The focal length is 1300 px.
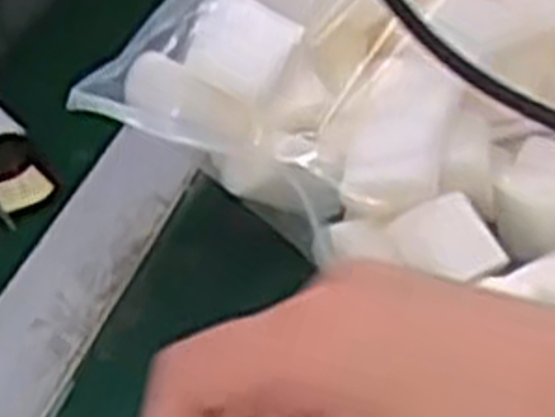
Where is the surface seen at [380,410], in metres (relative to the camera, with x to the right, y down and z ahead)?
(0.023, 0.045, 0.284)

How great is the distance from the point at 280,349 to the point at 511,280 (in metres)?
0.19

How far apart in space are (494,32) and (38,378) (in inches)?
9.01

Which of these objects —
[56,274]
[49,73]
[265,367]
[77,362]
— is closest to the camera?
[265,367]

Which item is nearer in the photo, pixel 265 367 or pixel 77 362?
pixel 265 367

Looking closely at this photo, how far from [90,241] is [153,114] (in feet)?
0.31

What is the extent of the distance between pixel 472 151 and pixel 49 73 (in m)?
0.97

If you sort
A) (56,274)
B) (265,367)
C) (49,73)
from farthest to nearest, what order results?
(49,73)
(56,274)
(265,367)

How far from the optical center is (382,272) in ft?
0.98

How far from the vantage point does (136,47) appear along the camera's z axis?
47.7 centimetres

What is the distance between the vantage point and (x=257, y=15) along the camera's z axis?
1.578 ft

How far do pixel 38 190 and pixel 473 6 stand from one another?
211 mm

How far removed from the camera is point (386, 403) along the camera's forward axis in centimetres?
28.3

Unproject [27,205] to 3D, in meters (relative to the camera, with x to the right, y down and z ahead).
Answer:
(-0.113, -0.001, 0.588)

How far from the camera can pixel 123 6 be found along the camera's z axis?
52.48 inches

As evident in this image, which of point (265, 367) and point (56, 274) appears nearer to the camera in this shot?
point (265, 367)

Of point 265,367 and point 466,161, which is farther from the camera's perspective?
point 466,161

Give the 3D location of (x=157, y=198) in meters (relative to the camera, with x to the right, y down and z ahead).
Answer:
(-0.052, -0.004, 0.562)

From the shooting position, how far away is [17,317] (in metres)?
0.50

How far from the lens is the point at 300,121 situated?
1.612 feet

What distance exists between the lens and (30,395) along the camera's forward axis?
0.47 m

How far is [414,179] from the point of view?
0.47m
